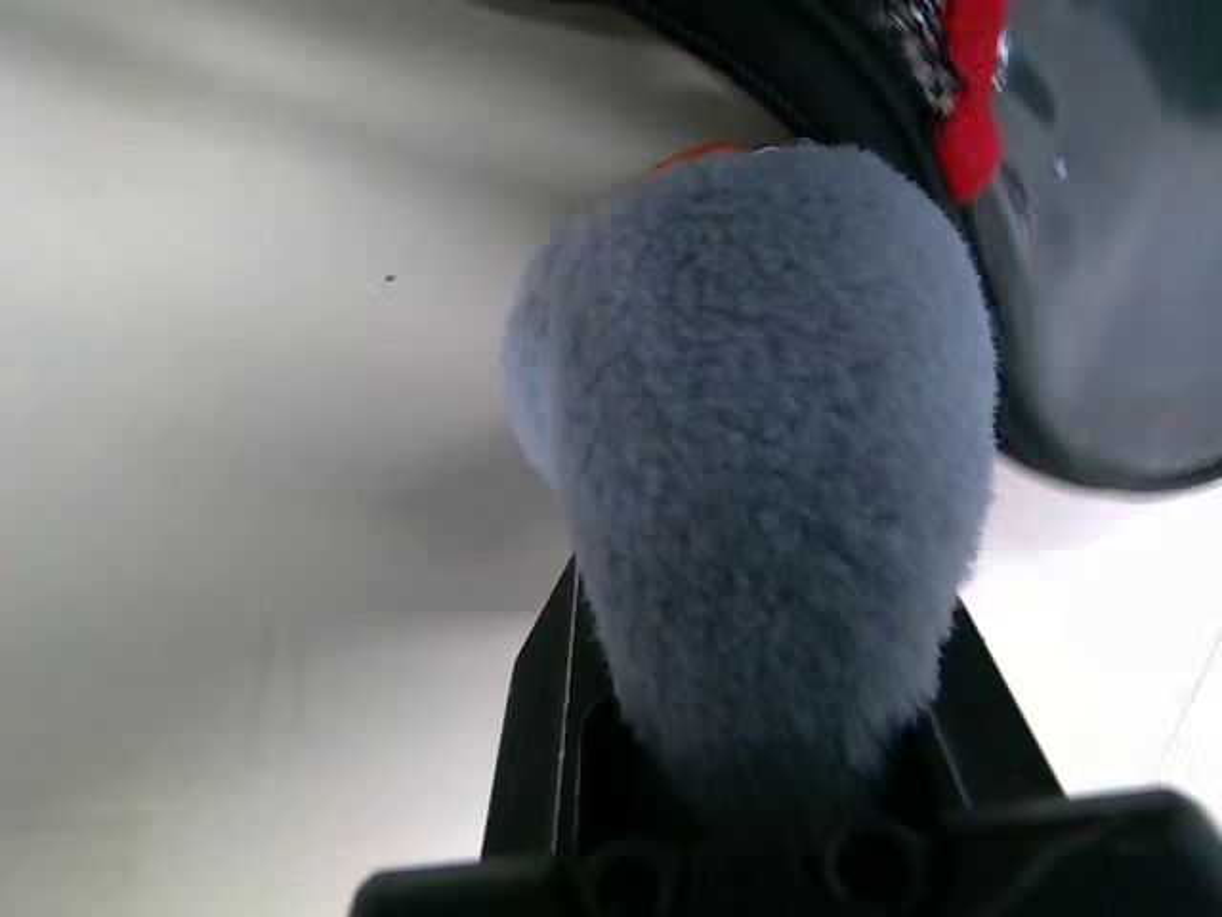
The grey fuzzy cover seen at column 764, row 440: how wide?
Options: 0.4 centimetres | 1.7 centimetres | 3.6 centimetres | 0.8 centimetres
3.6 centimetres
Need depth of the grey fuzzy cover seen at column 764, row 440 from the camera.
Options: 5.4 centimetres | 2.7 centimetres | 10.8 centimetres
5.4 centimetres
